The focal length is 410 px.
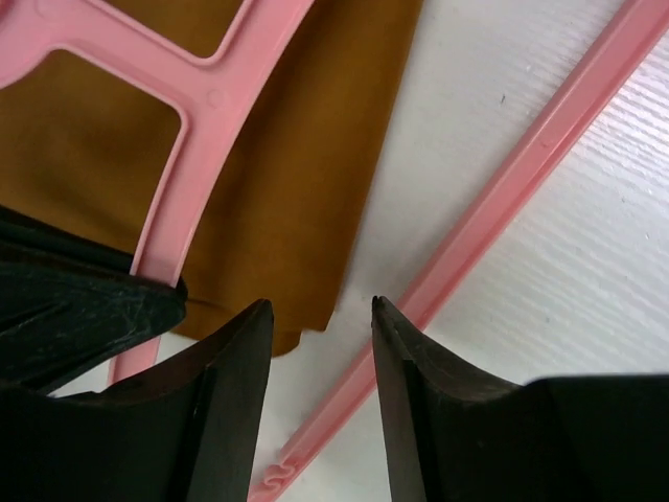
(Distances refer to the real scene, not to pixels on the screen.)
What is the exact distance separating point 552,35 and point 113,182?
0.20 m

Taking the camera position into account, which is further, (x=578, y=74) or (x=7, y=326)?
(x=578, y=74)

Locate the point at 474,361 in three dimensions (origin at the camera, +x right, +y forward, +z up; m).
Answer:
(0.057, 0.171, -0.045)

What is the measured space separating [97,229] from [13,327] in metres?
0.10

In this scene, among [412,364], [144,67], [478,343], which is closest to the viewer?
[412,364]

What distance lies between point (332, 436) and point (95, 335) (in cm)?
12.2

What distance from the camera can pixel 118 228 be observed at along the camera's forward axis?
209mm

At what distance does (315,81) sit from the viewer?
0.541 ft

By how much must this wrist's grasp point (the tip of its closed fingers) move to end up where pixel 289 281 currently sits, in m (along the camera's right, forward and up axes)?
(-0.016, 0.038, 0.007)

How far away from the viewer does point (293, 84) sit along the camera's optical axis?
0.546ft

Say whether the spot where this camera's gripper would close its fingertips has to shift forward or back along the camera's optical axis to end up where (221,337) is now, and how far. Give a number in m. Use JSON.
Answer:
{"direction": "back", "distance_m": 0.044}

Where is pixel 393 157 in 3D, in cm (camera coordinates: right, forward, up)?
(2.4, 17.5, 4.1)

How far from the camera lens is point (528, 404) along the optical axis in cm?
3.3

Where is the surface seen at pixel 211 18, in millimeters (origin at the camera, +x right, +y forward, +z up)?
(-54, 177, 102)

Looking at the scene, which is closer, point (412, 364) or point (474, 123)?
point (412, 364)

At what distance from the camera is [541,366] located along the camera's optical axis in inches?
6.31

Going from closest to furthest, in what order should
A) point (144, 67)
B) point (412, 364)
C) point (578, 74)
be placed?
1. point (412, 364)
2. point (144, 67)
3. point (578, 74)

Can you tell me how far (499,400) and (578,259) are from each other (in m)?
0.13

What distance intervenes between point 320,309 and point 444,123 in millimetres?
96

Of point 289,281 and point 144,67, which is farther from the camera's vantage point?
point 289,281

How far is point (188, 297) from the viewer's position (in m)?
0.20

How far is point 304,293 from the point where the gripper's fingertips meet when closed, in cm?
4.1

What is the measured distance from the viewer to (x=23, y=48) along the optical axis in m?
0.11

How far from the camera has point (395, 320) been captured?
116mm

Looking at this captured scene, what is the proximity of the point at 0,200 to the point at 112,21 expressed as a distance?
15.7 centimetres

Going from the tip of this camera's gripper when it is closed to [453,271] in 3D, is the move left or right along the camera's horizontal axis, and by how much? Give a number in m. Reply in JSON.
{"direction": "right", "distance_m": 0.053}

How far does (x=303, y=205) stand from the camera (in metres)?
0.18
